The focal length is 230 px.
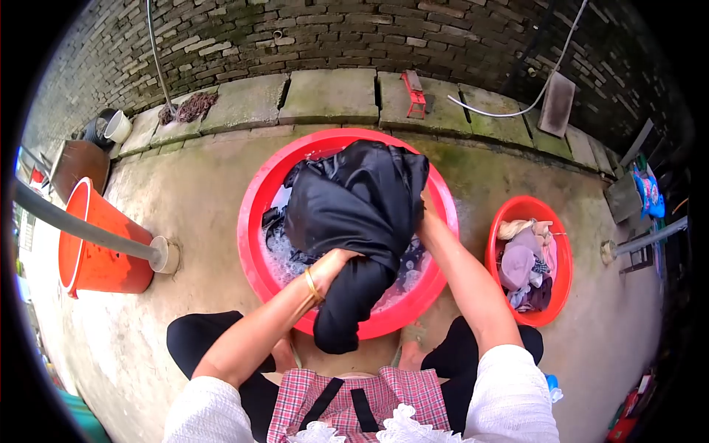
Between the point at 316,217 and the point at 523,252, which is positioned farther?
the point at 523,252

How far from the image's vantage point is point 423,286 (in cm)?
67.8

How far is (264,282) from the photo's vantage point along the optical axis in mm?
617

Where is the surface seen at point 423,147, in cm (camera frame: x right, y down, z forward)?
(30.8, -35.6, 105.2)

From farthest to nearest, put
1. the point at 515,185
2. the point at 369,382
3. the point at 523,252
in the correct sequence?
the point at 515,185
the point at 523,252
the point at 369,382

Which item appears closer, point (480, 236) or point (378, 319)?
point (378, 319)

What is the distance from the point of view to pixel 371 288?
299 mm

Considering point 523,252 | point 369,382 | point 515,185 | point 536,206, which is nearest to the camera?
point 369,382

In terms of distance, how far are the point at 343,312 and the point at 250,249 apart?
47.0 cm

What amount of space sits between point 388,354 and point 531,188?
115.7 centimetres

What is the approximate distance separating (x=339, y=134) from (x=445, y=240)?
2.195ft

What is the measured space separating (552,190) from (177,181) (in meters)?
2.20

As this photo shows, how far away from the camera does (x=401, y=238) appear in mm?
326

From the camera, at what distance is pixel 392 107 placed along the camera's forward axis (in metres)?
1.04

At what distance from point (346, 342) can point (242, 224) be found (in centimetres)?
50.8

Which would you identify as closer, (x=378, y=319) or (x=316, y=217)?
(x=316, y=217)

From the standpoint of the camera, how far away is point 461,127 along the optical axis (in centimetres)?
106.2

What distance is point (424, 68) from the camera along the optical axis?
3.733 ft

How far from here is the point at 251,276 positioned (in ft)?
1.99

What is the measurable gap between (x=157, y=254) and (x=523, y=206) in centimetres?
157.4

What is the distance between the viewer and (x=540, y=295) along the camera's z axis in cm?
66.6

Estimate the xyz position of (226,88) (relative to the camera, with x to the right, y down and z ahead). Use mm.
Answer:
(-847, -832, 1076)

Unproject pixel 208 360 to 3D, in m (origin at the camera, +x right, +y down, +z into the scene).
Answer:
(-0.210, 0.194, 0.217)
